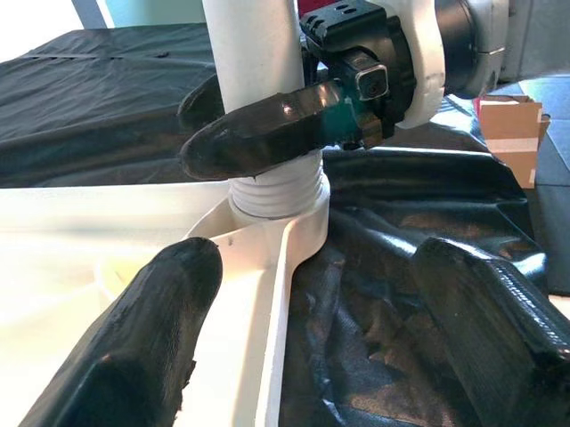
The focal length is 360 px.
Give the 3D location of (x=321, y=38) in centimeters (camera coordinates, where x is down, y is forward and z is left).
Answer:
(-6.5, 13.5, -1.3)

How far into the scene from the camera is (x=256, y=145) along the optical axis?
5.23 inches

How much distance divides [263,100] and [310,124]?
20mm

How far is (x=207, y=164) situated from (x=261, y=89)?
0.126 ft

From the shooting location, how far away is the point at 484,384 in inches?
2.75

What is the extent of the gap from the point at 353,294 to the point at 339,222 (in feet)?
0.158

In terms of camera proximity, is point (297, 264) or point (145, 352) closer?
point (145, 352)

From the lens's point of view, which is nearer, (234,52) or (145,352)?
(145,352)

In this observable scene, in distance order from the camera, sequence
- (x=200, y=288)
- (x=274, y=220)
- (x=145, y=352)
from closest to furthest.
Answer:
(x=145, y=352) → (x=200, y=288) → (x=274, y=220)

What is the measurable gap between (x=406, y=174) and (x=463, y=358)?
6.27 inches

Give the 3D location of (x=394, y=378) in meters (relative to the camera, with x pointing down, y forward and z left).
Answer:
(0.065, 0.142, -0.042)

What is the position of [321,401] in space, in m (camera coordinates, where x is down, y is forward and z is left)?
(0.072, 0.139, -0.014)

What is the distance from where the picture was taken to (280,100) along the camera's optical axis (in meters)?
0.135

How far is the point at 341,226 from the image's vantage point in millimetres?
209

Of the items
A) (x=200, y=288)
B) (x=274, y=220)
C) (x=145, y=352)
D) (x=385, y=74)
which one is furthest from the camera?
(x=274, y=220)

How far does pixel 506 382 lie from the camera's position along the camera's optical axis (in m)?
0.064

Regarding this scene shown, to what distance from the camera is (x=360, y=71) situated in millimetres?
127

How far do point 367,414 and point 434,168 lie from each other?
0.145m

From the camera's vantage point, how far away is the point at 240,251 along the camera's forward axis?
0.602ft

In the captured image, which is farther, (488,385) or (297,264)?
(297,264)

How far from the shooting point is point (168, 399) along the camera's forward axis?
6.7 cm

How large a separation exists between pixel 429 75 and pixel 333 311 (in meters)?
0.109

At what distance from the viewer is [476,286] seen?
7.4 centimetres
